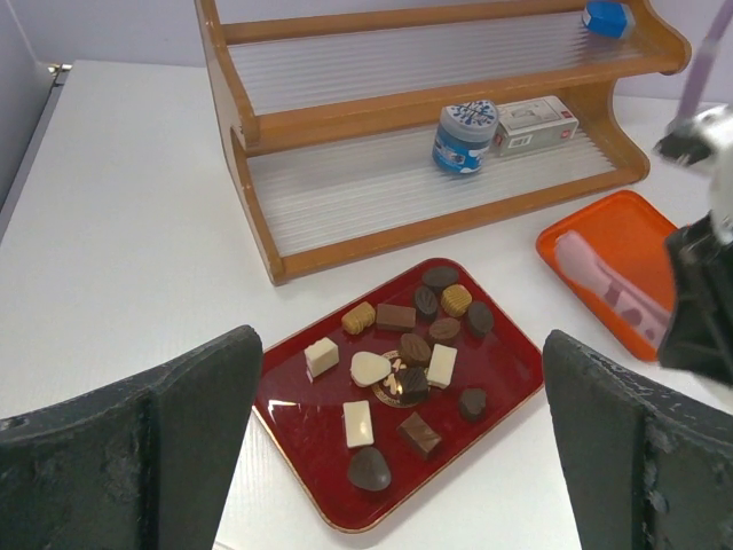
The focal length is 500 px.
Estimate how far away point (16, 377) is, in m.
0.39
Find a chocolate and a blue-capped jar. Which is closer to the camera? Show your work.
Chocolate: pixel (416, 432), depth ≈ 40.6 cm
Blue-capped jar: pixel (470, 119), depth ≈ 53.6 cm
Comparison: 40.6 < 53.6
Closer: chocolate
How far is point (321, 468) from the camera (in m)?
0.39
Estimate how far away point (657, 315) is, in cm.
39.3
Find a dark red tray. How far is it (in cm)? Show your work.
Position in the image: (497, 363)
Endpoints: (331, 314), (452, 460)
Apparent size = sqrt((452 - 331)^2 + (460 - 314)^2) = 190 px
True size ≈ 16.6 cm
Depth = focal length * true size / apparent size = 500 * 16.6 / 190 = 43.7 cm
